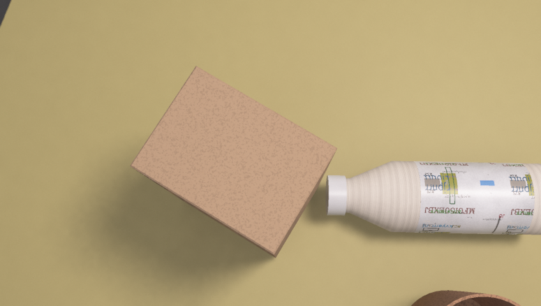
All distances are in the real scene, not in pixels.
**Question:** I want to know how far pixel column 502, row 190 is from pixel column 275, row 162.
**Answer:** 19.5 centimetres

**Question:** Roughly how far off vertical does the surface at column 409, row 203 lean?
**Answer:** 74°

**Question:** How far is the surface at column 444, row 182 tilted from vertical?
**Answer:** 73°

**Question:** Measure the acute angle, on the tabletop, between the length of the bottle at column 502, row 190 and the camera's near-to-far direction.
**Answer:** 84°

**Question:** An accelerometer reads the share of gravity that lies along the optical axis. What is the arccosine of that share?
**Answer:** 11°

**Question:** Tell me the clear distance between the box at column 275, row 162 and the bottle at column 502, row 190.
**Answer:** 0.6 centimetres

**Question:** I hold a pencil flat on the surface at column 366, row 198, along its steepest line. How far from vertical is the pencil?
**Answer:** 63°

